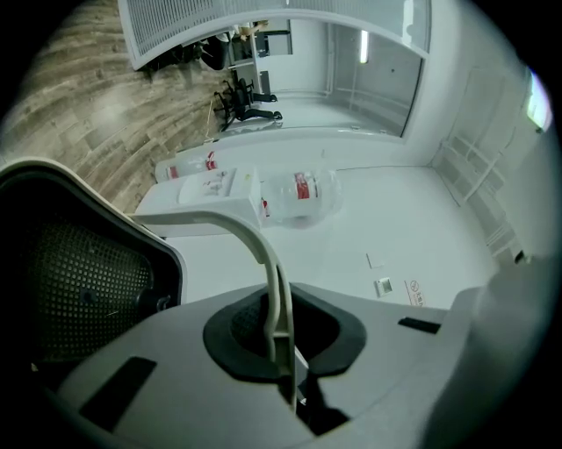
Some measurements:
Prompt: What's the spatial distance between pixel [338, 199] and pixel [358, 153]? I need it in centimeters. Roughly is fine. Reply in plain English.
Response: About 84 centimetres apart.

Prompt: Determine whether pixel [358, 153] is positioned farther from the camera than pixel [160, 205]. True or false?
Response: True

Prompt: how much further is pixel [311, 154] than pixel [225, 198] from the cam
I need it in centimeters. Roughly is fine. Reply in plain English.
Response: Depth difference is 55 centimetres.

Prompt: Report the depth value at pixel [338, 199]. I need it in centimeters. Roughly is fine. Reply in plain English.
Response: 63 centimetres from the camera.

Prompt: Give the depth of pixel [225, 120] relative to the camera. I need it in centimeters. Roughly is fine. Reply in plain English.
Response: Roughly 211 centimetres from the viewpoint.

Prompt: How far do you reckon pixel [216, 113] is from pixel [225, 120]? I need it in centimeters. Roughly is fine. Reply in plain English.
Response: Looks like 35 centimetres.

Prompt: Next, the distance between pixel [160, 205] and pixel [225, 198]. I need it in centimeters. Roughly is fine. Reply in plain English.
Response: They're about 43 centimetres apart.

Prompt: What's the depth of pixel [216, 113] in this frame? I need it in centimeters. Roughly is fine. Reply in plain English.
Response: That's 178 centimetres.

